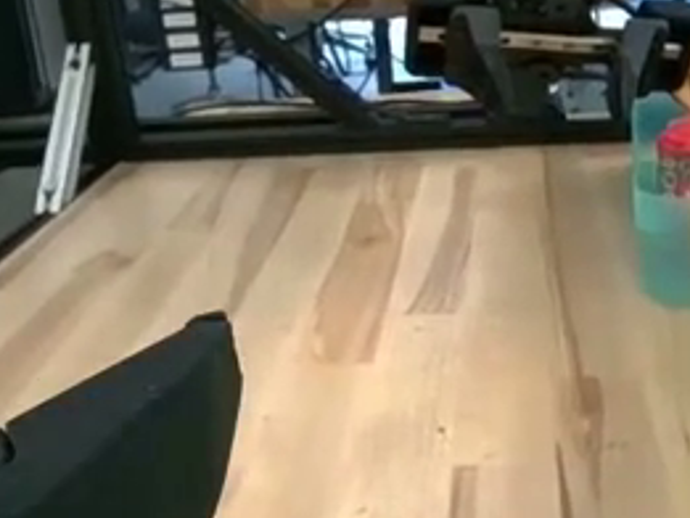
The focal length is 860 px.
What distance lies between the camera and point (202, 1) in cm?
72.4

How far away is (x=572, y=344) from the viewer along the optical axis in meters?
0.434

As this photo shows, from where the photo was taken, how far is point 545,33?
1.738 feet

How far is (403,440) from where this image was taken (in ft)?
1.259

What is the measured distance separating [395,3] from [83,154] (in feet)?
3.586

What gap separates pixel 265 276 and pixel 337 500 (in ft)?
0.711

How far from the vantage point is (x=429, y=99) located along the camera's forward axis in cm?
85.0

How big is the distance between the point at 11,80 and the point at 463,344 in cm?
387.5

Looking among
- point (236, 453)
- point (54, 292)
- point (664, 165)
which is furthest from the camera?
point (54, 292)

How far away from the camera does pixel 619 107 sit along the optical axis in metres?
0.498

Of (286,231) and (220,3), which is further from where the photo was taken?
(220,3)

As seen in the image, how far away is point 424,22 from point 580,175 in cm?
19.4

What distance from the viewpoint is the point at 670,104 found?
59.3 cm

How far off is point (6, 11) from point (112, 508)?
4128 millimetres

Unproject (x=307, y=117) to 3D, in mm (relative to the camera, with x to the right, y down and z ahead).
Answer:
(-32, -131, 800)

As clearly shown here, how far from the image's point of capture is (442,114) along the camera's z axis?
2.469 ft

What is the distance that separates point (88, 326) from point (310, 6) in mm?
1325

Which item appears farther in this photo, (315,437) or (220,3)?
(220,3)

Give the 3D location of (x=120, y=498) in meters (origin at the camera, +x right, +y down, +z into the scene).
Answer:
(-0.019, 0.021, 0.080)

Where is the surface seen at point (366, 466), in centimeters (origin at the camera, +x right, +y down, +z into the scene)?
(1.0, 8.7, 37.1)

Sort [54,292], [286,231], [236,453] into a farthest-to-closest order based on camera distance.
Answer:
[286,231] > [54,292] > [236,453]

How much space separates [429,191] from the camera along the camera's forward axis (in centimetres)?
64.9

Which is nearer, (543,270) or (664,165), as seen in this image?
(664,165)
